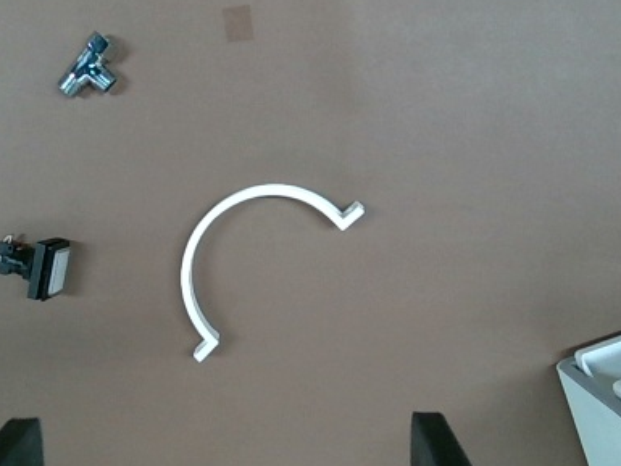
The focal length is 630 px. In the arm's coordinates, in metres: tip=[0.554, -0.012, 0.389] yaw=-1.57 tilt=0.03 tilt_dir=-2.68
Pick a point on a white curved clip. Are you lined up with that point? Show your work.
White curved clip: at (273, 189)
Spot straight below the gripper: (251, 210)
Gap right in the image: about 0.019 m
Gap up in the image: about 0.019 m
Image right, in the arm's axes = (cos(yaw), sin(yaw)) = (cos(-1.57), sin(-1.57)) = (0.001, -1.000)
Image up, in the arm's axes = (-sin(yaw), cos(yaw)) = (1.000, 0.001)
Move = gap right * image right + gap up * image up = 0.019 * (0.001, -1.000) + 0.019 * (1.000, 0.001) = (0.019, -0.019) m
New position = tip + move = (0.554, -0.012) + (0.019, -0.019) = (0.573, -0.031) m
Length of the move = sqrt(0.019^2 + (-0.019)^2) = 0.027 m
Lined up (within 0.02 m)? 0.027 >= 0.02, so no
